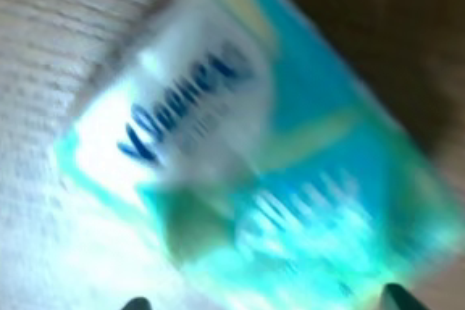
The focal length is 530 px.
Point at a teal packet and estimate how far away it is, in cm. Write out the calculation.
Position in the image: (236, 147)
Edge pixels: (171, 263), (359, 81)
Size in the image = √((359 - 171)² + (263 - 81)²) = 262 px
Physical size ≈ 5.4 cm
Depth = focal length × physical size / size in the image = 530 × 5.4 / 262 = 10.9 cm
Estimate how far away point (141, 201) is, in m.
0.105
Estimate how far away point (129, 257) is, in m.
0.139
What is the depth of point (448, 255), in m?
0.142
